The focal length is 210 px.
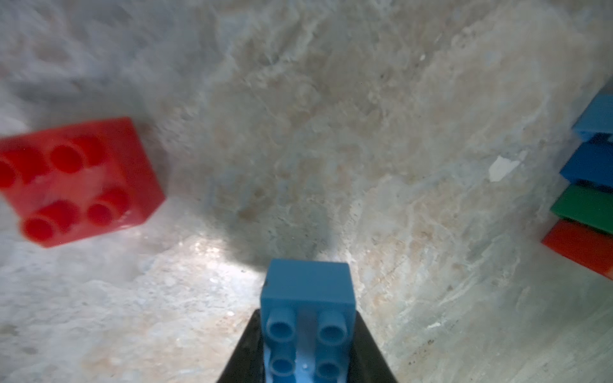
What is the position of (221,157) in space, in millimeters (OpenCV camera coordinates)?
(-33, -14, 88)

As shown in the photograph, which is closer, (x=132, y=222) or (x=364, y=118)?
(x=132, y=222)

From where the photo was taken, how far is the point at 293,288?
2.84 inches

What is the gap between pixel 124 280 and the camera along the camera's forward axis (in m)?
0.097

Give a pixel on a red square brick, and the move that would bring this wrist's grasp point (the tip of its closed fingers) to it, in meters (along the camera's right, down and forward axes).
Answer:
(79, 183), offset (-0.066, -0.054, -0.032)

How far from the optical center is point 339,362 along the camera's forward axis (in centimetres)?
7.3

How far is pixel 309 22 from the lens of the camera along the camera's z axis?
0.078m

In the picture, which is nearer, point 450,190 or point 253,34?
point 253,34

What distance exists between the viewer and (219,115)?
0.083m

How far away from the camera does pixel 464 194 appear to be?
12.2cm

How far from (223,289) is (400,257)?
0.333 feet

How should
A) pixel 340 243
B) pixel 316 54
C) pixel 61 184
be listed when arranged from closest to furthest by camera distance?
pixel 61 184, pixel 316 54, pixel 340 243

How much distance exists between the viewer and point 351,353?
0.234 feet

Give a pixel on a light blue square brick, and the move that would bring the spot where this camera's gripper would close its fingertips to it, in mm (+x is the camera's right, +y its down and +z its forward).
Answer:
(306, 291), offset (1, -21, -24)

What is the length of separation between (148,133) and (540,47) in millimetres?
176

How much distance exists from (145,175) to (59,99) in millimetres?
34

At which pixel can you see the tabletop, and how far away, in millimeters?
(331, 133), 94 millimeters

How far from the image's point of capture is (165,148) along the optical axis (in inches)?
3.25

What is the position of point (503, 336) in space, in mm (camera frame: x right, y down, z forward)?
(177, 116, 188)

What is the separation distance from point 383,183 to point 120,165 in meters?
0.106
